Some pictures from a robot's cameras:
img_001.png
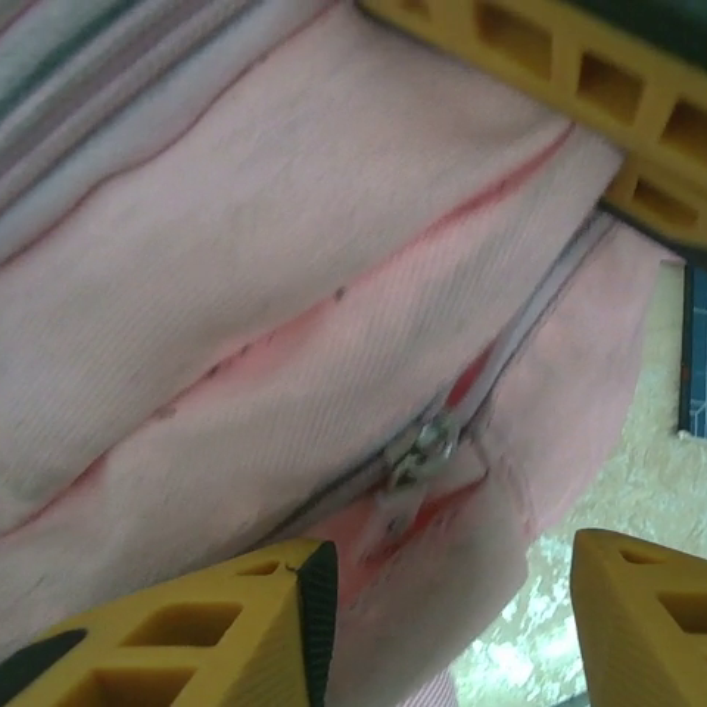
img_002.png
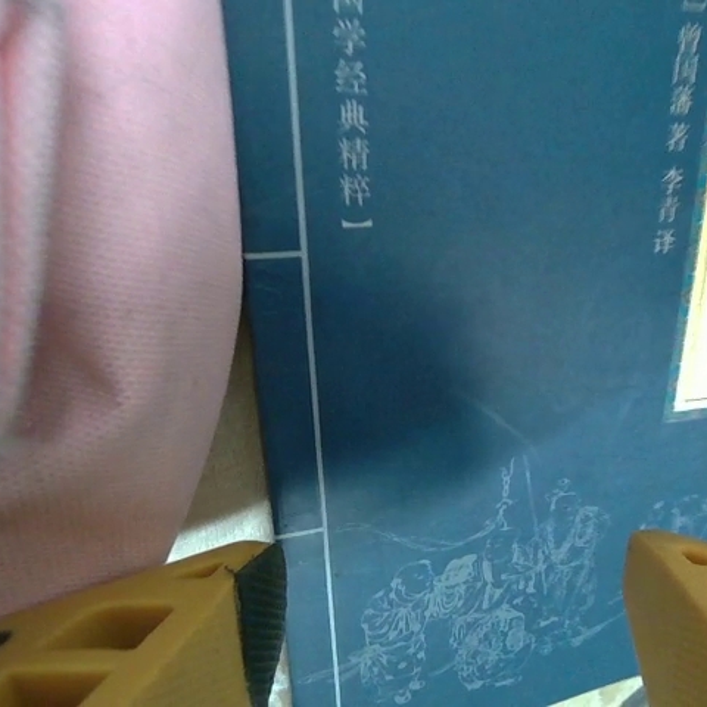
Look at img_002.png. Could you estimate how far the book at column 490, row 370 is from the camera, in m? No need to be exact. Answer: 0.11 m.
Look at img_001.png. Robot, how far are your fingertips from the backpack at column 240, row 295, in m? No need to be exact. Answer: 0.05 m.
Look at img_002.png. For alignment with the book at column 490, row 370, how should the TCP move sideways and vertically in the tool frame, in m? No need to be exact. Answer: Right: 0.01 m and up: 0.02 m.
